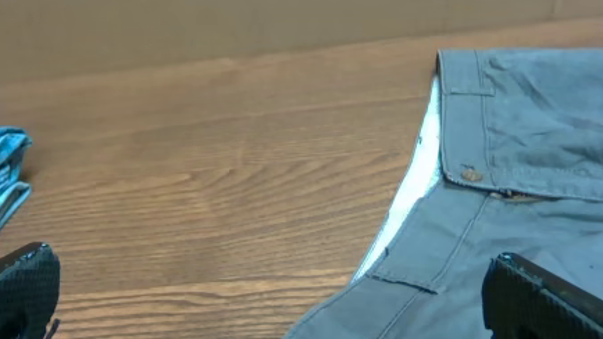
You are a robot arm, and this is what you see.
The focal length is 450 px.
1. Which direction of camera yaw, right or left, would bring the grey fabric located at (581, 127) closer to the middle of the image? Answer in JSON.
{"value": "right"}
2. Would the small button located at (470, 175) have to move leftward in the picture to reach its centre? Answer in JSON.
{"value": "yes"}
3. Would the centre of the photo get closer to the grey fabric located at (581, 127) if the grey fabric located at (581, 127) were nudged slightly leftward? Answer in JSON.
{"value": "yes"}
